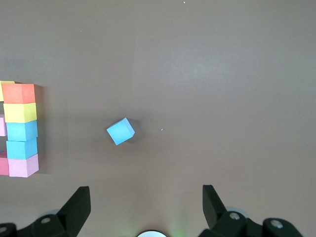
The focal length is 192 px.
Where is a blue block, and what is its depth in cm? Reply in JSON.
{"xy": [121, 132], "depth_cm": 59.7}
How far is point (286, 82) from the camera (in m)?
0.62
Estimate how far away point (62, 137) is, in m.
0.66
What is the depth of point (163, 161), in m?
0.67
